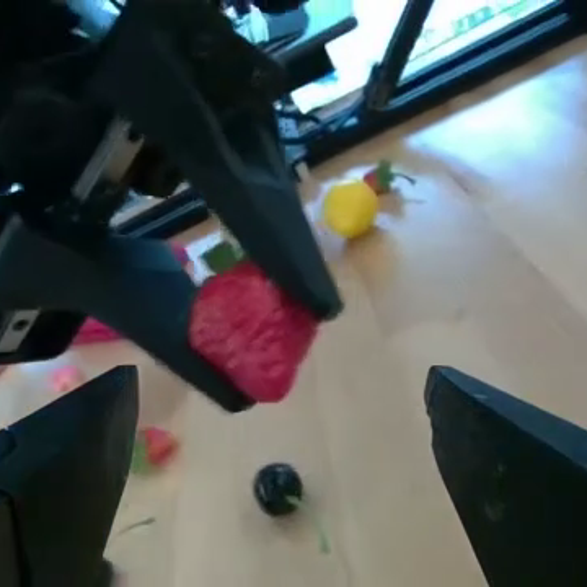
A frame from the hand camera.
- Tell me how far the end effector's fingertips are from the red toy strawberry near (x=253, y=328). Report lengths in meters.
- approximately 0.016 meters
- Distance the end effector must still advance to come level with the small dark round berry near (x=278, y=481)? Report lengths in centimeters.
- approximately 11.5 centimeters
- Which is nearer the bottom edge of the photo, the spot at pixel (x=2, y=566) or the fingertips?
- the spot at pixel (x=2, y=566)
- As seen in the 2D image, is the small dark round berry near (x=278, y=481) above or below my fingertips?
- below
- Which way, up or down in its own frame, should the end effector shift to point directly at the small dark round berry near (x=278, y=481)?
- down
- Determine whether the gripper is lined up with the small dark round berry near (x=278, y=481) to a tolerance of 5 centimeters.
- no
